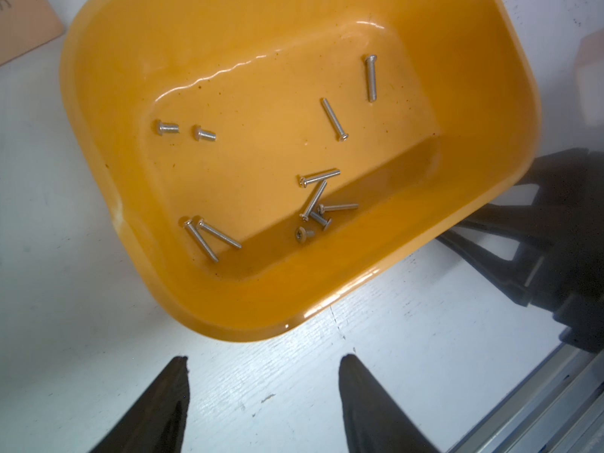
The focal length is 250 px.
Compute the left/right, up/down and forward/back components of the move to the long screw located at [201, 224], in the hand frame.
The move is 4.3 cm left, 1.1 cm up and 8.8 cm forward.

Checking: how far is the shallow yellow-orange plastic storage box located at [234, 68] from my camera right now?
It's 18.2 cm away.

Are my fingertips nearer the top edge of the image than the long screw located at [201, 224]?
No.

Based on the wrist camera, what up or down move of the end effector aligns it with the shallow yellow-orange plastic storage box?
Shift 9.8 cm up to line up.

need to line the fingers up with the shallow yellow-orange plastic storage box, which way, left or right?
Left for the shallow yellow-orange plastic storage box.

